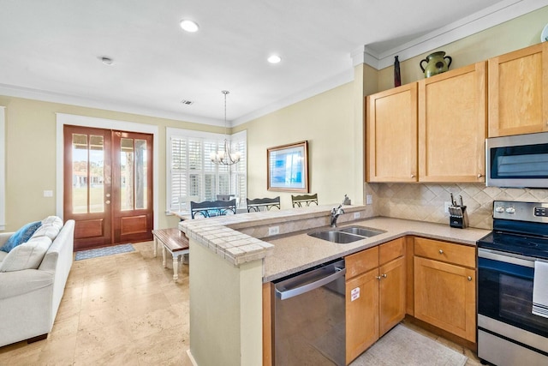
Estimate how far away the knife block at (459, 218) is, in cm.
229.3
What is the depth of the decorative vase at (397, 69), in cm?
274.2
